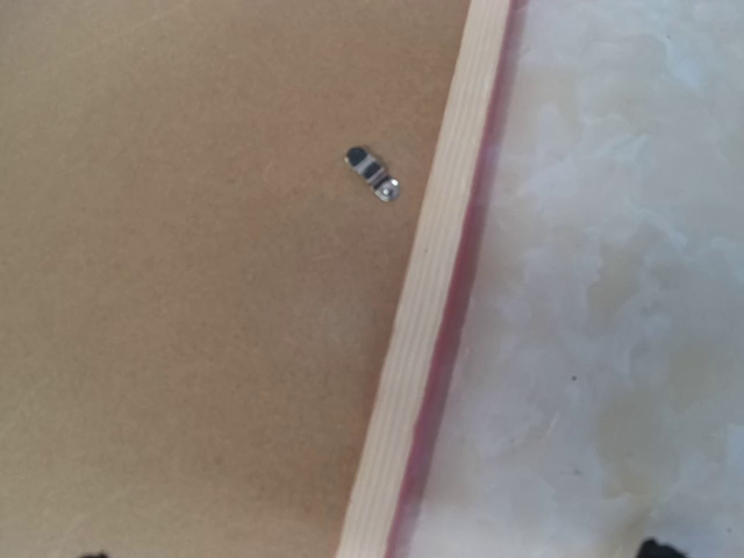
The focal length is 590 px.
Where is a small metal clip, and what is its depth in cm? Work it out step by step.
Position in the image: (360, 159)
Opposite edges: (351, 148), (396, 197)
Span in pixels = √((396 - 351)² + (197 - 148)²) = 67 px
Physical span ≈ 2.3 cm
Distance = focal length · physical span / span in pixels = 590 · 2.3 / 67 = 20.3 cm
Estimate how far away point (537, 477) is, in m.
0.178
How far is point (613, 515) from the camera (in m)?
0.170
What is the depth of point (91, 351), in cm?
20.5
